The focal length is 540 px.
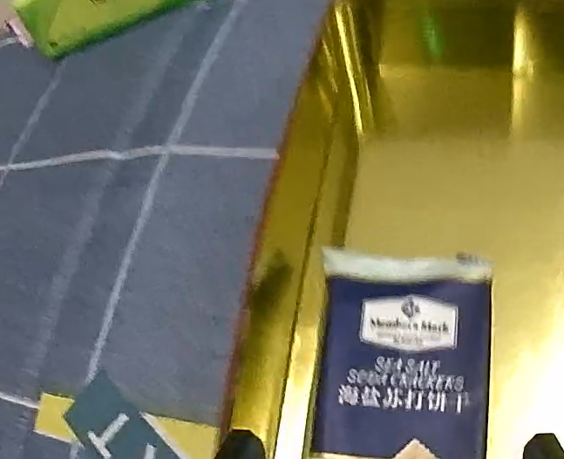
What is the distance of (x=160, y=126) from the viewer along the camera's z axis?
0.863 feet

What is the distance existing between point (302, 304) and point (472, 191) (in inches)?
3.08

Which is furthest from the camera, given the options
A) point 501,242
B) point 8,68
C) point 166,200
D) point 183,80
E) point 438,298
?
point 8,68

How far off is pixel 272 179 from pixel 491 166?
3.69 inches

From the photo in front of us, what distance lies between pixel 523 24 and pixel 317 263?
0.435ft

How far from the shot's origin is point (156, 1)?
315 mm

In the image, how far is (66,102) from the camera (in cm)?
30.6

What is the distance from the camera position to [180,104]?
0.268 m

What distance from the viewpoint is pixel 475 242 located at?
18.5 centimetres

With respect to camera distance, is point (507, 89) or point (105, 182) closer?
point (507, 89)

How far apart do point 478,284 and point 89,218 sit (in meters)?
0.178

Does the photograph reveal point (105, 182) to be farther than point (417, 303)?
Yes

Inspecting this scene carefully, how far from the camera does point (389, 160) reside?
0.701ft

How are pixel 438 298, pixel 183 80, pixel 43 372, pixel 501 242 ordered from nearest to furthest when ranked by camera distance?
pixel 438 298, pixel 501 242, pixel 43 372, pixel 183 80

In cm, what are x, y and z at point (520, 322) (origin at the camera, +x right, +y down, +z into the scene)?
(8.0, 3.1, 16.5)

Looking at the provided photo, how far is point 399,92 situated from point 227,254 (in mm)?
104

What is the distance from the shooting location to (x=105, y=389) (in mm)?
196

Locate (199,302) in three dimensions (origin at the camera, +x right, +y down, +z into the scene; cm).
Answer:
(-3.2, 2.7, 20.4)

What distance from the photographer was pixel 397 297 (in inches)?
6.45

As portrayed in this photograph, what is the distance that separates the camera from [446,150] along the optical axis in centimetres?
20.9

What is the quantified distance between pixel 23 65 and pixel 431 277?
34.2cm

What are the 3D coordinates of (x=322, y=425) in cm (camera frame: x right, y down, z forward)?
(1.1, 5.7, 14.9)

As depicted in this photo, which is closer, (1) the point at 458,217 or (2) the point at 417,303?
(2) the point at 417,303
